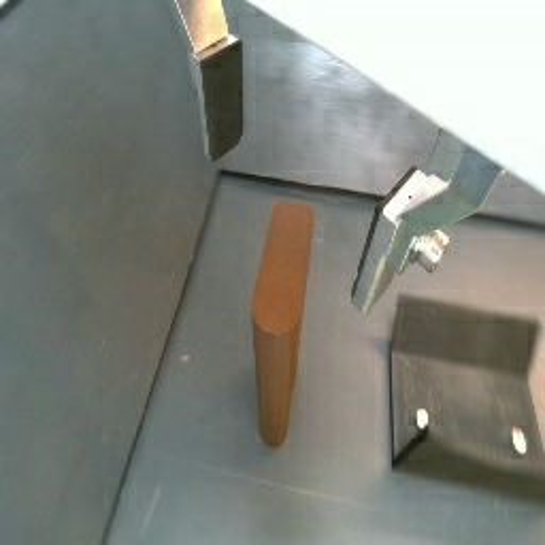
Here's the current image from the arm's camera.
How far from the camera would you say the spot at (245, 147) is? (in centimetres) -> 40.2 centimetres
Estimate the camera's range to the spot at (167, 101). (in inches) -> 14.4 inches
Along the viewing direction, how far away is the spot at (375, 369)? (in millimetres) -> 304 millimetres
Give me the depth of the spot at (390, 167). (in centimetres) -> 38.1 centimetres
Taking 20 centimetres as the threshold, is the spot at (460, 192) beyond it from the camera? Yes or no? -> no
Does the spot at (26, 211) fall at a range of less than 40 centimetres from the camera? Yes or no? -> yes
